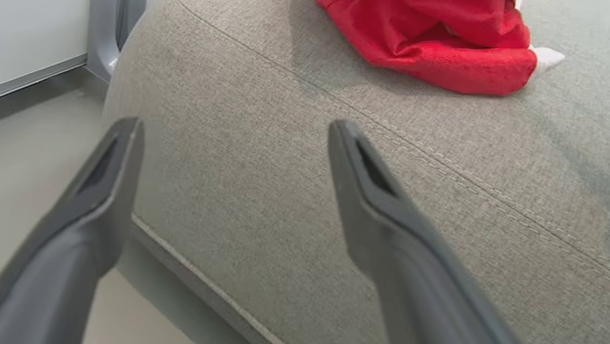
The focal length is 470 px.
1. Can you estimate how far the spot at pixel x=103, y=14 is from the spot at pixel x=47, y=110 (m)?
About 0.170 m.
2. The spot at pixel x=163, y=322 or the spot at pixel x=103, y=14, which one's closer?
The spot at pixel x=163, y=322.
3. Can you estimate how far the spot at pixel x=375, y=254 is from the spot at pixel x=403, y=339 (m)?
About 0.015 m.
